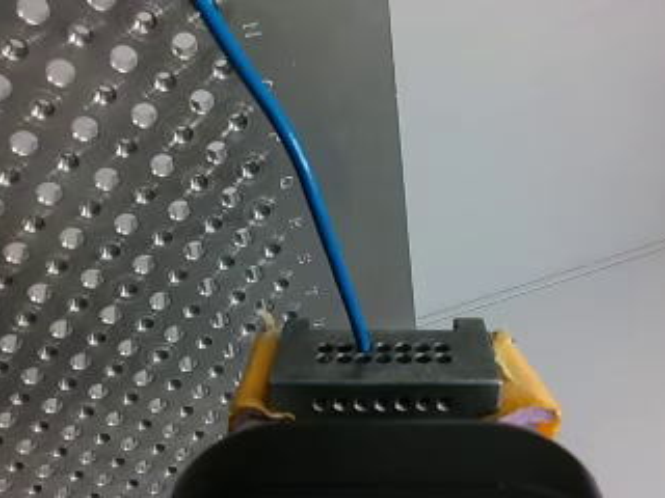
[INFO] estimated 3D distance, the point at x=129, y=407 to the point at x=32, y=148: 5.3 inches
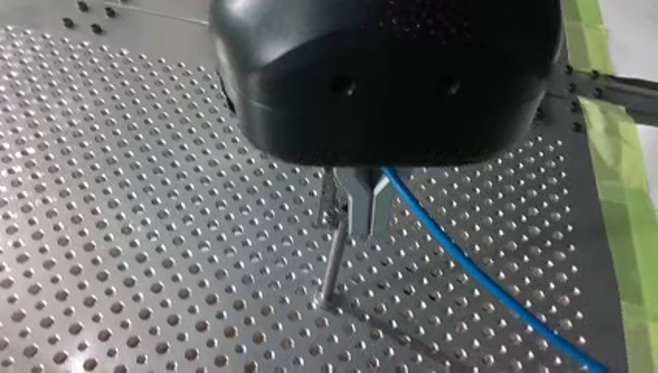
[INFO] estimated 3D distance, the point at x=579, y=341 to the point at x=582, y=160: 7.2 inches
